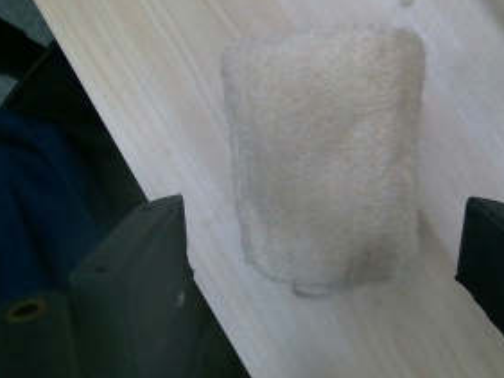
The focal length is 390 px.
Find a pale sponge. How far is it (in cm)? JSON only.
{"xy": [325, 149], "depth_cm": 11.1}
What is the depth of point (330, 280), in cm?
11.5
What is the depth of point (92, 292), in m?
0.065
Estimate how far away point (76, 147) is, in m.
0.284
